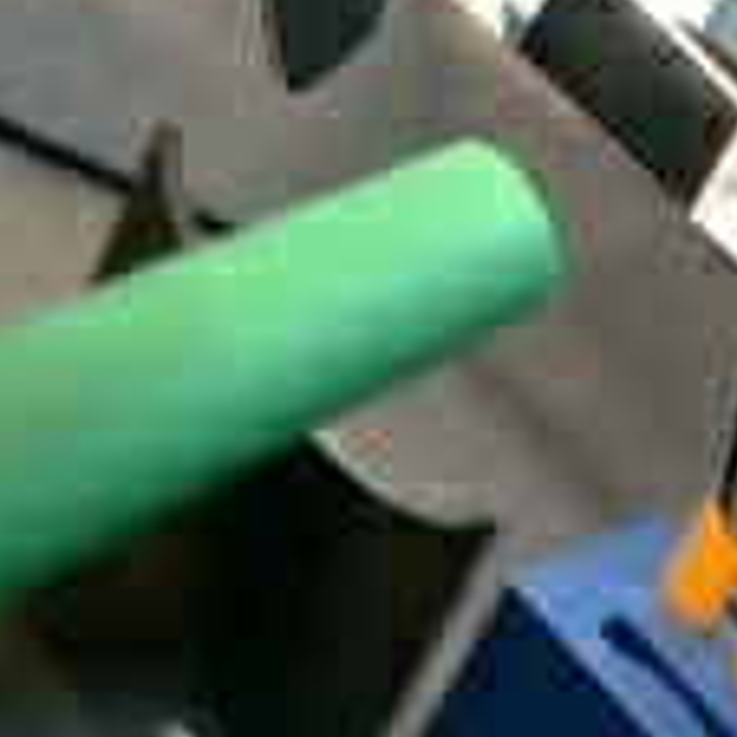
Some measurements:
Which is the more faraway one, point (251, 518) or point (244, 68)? point (244, 68)
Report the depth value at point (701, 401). 612 millimeters
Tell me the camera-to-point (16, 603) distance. 218 millimeters
